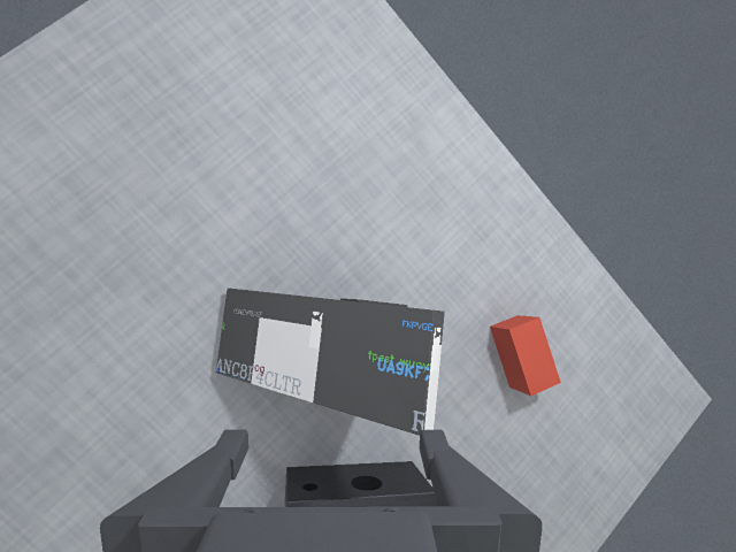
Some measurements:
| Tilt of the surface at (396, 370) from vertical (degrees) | 44° |
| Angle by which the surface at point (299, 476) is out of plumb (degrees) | 0° |
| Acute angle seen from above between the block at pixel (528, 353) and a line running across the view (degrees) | 71° |
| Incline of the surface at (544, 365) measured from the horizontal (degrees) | 0° |
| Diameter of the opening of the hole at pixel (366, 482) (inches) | 1 inch |
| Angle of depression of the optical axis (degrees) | 78° |
